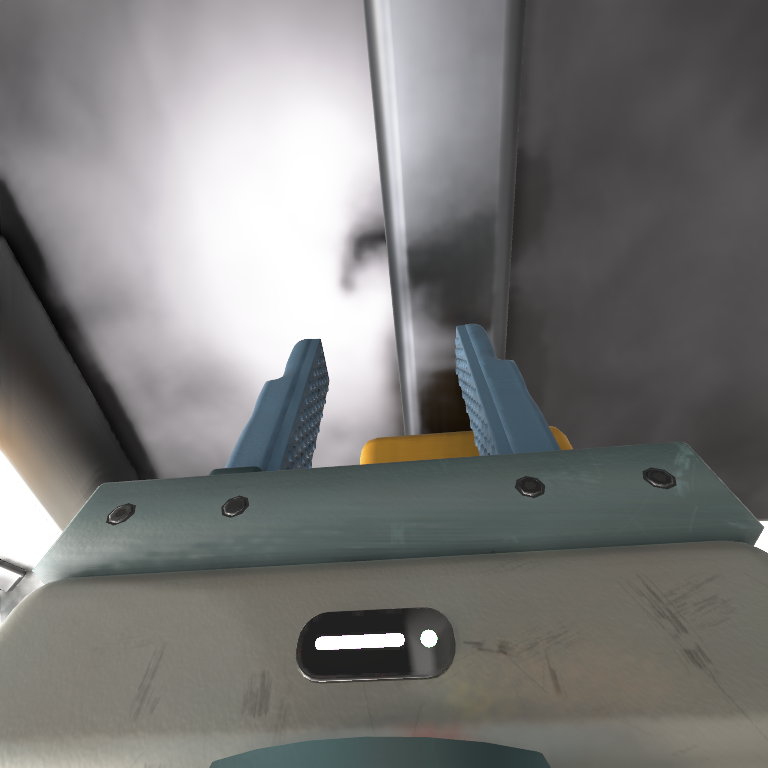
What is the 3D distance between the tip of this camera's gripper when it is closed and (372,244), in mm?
56

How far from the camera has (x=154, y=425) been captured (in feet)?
0.79

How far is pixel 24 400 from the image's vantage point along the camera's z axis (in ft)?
0.61

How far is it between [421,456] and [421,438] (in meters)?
0.01

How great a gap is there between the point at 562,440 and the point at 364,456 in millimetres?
77

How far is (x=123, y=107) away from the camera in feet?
0.52

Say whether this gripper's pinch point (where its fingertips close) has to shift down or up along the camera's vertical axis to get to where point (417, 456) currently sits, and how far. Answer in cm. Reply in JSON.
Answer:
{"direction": "down", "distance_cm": 3.9}

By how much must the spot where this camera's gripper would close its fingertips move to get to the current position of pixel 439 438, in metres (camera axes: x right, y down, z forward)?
(0.020, 0.034, 0.005)

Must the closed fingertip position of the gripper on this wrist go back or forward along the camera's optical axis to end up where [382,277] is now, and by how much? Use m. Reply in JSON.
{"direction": "forward", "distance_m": 0.030}

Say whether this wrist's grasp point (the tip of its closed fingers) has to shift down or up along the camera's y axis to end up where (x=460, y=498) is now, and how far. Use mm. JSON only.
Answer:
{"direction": "down", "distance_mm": 30}

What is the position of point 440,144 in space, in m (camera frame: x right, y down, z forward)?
(0.018, -0.078, 0.137)

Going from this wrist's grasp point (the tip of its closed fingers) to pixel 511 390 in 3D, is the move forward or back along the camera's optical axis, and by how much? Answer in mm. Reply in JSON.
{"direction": "back", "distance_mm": 48}

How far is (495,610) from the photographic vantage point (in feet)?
0.17

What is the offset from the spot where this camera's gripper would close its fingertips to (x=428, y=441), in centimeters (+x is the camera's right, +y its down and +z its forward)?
(1.5, 3.5, 0.5)

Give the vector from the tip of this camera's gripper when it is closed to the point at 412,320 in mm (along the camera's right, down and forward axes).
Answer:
(9, -14, 6)

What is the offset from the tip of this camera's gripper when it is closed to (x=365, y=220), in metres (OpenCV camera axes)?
(-0.010, -0.059, 0.017)

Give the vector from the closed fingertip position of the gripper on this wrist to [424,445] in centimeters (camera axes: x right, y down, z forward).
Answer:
(1.4, 3.6, 0.3)

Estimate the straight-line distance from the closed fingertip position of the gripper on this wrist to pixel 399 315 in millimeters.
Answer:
18

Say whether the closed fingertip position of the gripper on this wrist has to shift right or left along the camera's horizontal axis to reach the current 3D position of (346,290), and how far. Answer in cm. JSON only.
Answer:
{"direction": "left", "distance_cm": 2.0}

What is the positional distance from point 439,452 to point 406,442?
0.01 meters
